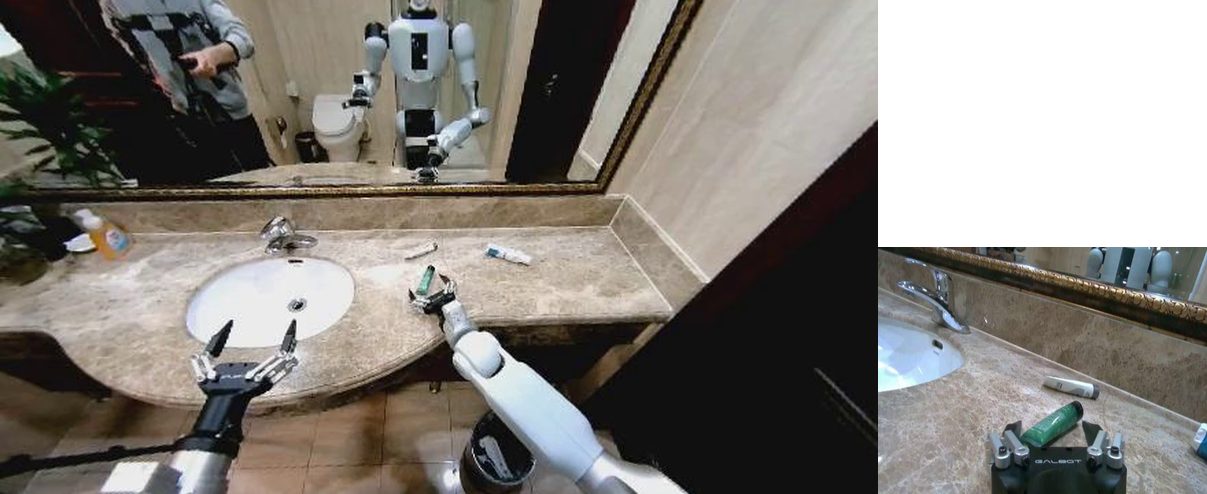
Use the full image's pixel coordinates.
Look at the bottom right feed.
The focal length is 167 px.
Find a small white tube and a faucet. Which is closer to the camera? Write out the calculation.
Small white tube: at (1071, 386), depth: about 33.4 cm
Faucet: at (936, 296), depth: about 46.8 cm
Compare the depths: 33.4 < 46.8
Closer: small white tube
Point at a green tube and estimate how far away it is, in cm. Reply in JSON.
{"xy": [1053, 423], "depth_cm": 21.4}
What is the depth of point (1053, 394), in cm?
32.7
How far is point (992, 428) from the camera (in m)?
0.210
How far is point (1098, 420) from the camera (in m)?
0.286
